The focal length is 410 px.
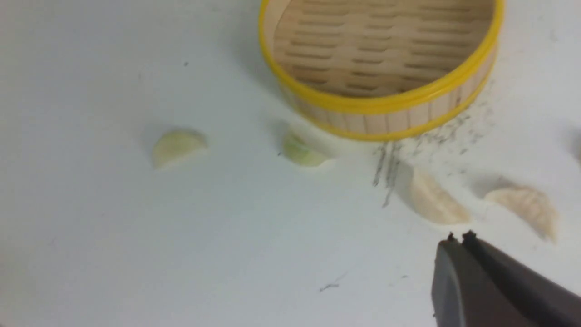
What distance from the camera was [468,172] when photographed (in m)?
0.357

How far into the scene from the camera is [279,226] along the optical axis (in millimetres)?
383

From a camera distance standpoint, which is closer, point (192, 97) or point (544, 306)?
point (544, 306)

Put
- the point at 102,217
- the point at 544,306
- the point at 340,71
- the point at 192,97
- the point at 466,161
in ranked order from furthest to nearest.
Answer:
the point at 192,97 > the point at 102,217 > the point at 340,71 > the point at 466,161 > the point at 544,306

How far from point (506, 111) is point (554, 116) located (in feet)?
0.126

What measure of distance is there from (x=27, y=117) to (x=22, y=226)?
15.5 cm

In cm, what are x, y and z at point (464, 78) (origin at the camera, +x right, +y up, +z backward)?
(13.3, 7.4, -33.2)

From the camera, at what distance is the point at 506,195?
0.326 meters

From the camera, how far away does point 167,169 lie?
0.442 meters

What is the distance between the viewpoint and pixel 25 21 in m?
0.625

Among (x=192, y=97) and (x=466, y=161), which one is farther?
(x=192, y=97)

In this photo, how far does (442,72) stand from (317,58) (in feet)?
0.394

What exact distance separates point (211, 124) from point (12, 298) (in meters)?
0.274

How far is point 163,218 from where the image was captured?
1.376ft

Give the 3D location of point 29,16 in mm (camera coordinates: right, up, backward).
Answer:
(-410, 236, -627)

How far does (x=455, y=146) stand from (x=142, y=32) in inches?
16.45

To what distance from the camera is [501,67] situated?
1.277 ft

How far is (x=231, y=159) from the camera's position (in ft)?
1.398

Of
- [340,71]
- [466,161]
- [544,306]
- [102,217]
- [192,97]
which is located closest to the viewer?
[544,306]

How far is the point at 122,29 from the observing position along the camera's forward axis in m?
0.555

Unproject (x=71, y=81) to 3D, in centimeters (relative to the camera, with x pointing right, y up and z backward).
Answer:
(-29.7, 11.8, -54.1)

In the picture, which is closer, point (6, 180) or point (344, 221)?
point (344, 221)

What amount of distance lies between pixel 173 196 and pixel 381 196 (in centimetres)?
21.2
